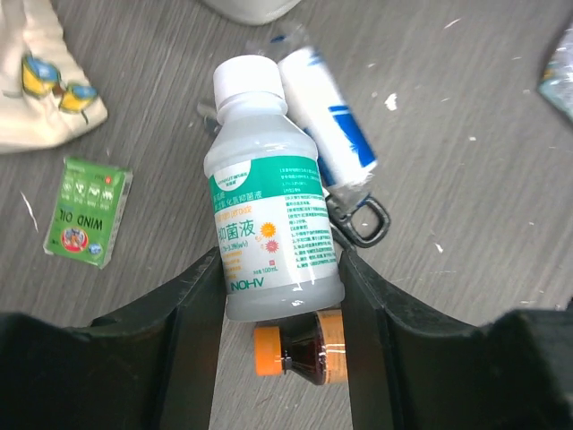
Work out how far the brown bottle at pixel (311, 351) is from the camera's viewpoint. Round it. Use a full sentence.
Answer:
In camera coordinates, the brown bottle at pixel (311, 351) has a depth of 21 cm.
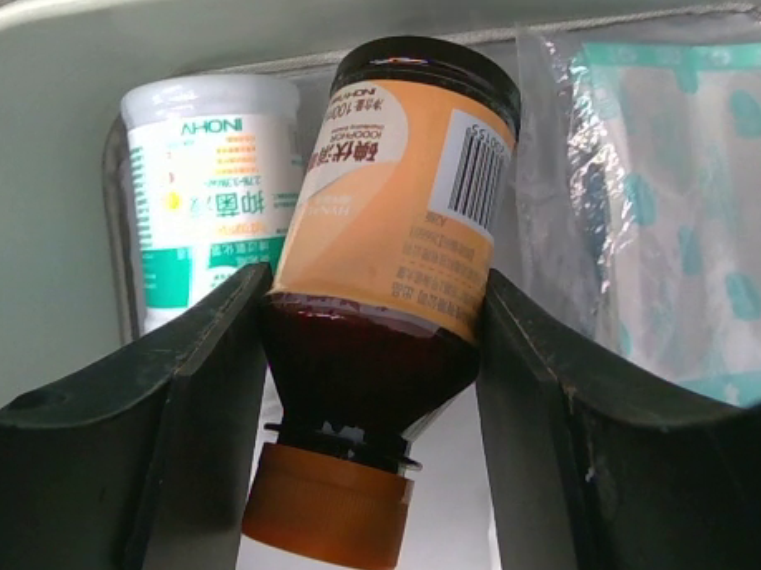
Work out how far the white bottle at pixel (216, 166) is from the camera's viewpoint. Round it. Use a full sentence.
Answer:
In camera coordinates, the white bottle at pixel (216, 166) has a depth of 15 cm.
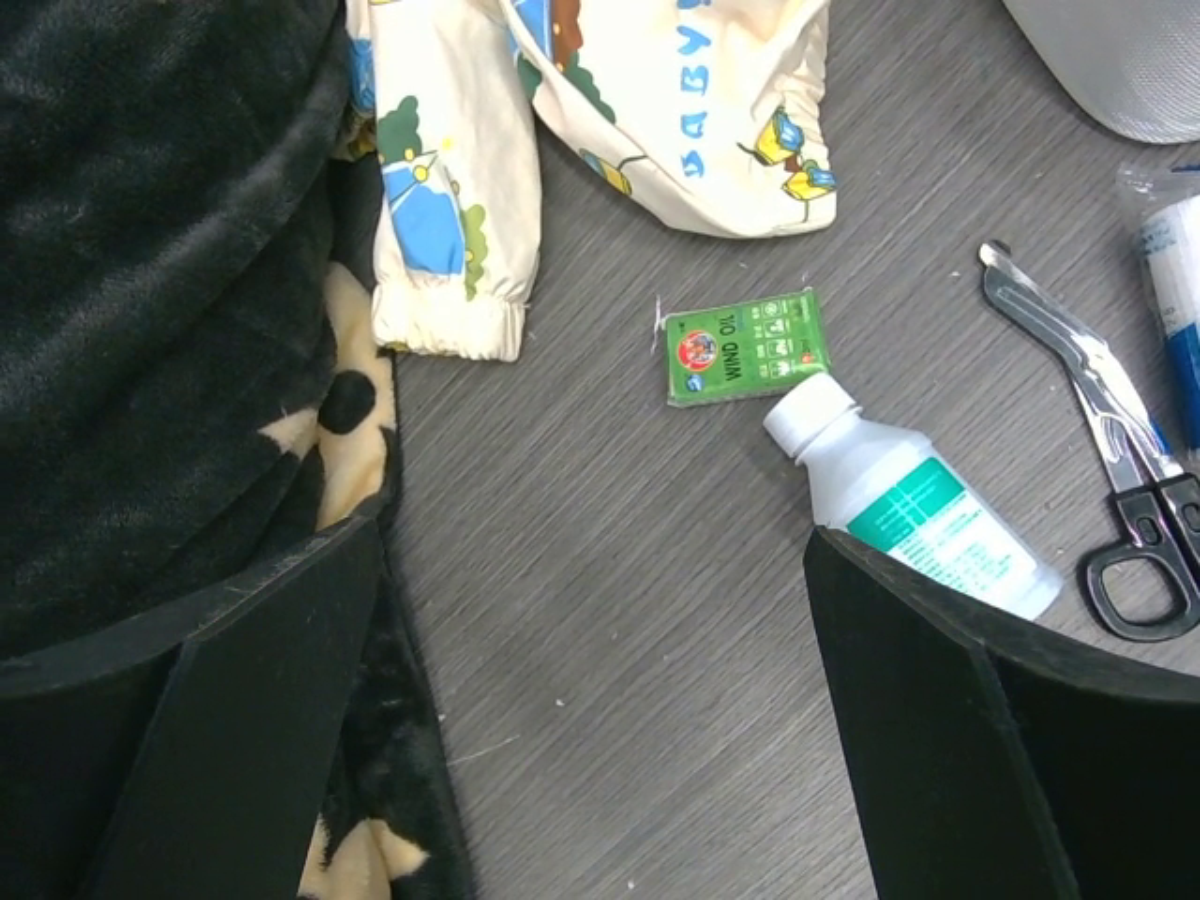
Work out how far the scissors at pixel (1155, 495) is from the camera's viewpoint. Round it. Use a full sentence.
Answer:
In camera coordinates, the scissors at pixel (1155, 495) has a depth of 24 cm.
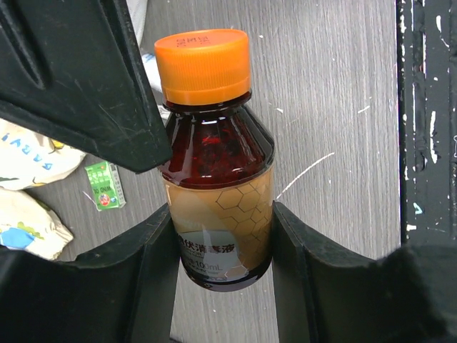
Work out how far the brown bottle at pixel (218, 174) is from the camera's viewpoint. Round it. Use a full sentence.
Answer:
In camera coordinates, the brown bottle at pixel (218, 174) has a depth of 9 cm.
